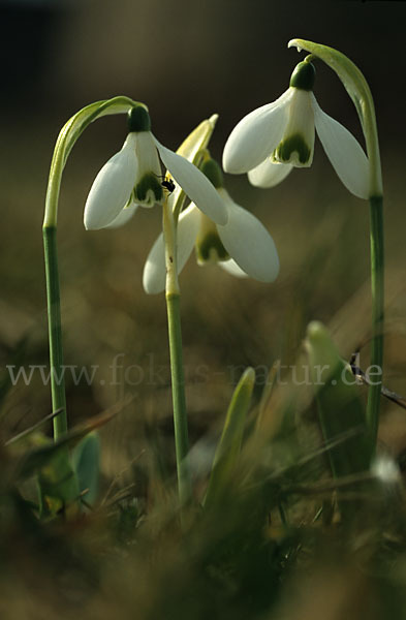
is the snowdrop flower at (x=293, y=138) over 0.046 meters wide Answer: No
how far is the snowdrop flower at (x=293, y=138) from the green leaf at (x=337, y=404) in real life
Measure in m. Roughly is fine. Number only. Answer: 0.06
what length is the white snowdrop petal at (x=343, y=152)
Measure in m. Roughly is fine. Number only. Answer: 0.02
